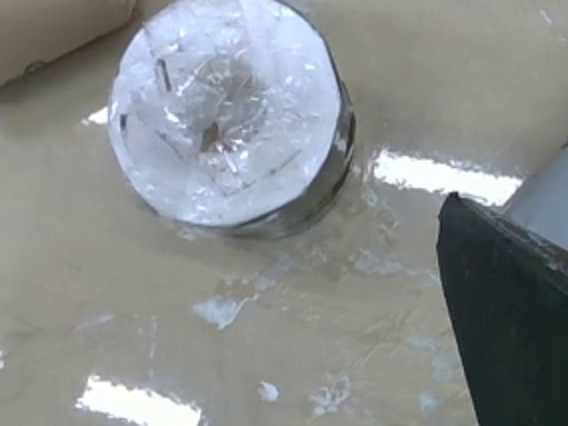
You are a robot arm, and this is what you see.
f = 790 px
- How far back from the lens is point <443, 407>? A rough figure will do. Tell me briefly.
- 398 millimetres.
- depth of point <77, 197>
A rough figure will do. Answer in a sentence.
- It's 437 millimetres away.
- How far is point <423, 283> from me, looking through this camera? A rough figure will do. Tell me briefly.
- Close to 404 millimetres.
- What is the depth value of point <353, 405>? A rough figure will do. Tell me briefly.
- 405 millimetres or so.
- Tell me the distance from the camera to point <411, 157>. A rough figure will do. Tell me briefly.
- Approximately 410 millimetres.
